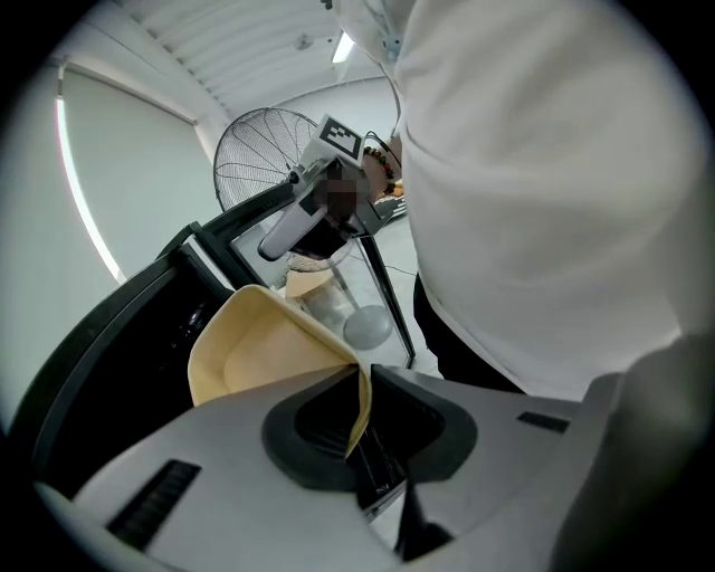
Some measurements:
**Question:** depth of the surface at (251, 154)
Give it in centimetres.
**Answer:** Close to 50.0 centimetres.

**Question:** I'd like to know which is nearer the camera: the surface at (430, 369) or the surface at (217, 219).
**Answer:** Closer: the surface at (217, 219)

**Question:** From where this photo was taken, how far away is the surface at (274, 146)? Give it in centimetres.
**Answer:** Somewhere near 54.5 centimetres.

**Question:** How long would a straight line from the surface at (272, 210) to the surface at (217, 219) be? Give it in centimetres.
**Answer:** 10.2 centimetres

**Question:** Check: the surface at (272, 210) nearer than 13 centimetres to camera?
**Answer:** no

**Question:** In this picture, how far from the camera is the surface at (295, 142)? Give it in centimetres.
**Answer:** It's roughly 59.0 centimetres from the lens.

